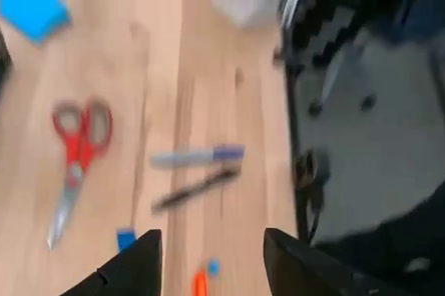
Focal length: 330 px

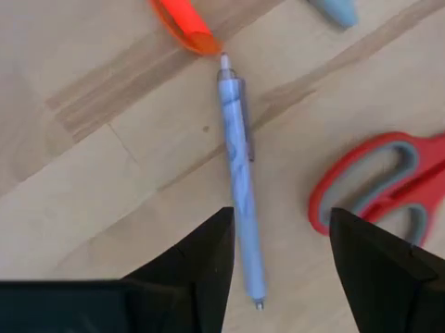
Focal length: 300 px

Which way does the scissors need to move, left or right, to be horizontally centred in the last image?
Left.

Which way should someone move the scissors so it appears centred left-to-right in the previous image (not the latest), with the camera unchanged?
Right.

